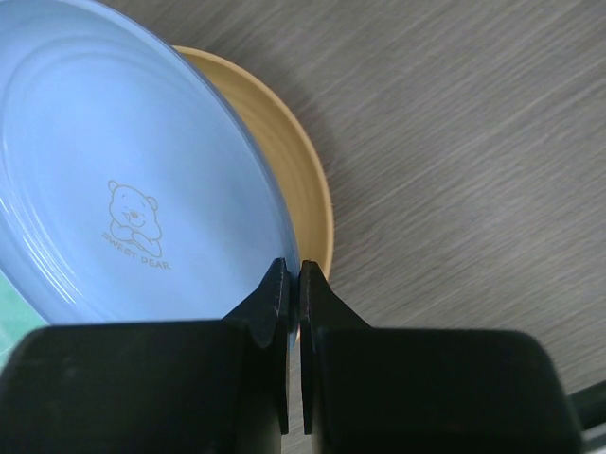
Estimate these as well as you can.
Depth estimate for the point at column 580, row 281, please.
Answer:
8 inches.
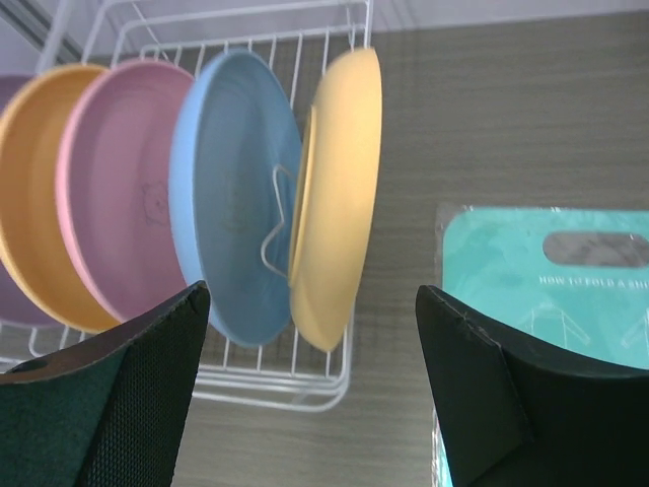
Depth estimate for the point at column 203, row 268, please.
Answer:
8 inches.
